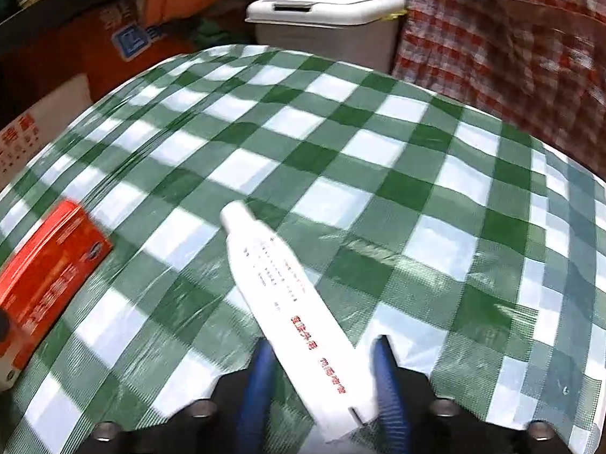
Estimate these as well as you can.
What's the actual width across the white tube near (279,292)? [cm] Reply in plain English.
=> The width across the white tube near (279,292) works out to 2.7 centimetres.
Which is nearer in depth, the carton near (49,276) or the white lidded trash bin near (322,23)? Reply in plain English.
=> Of the carton near (49,276) and the white lidded trash bin near (322,23), nearest the camera position is the carton.
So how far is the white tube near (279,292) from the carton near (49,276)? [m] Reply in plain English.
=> Measured point to point, the white tube near (279,292) and the carton near (49,276) are 0.121 metres apart.
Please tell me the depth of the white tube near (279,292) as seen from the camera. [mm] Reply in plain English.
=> The white tube near (279,292) sits 138 millimetres from the camera.
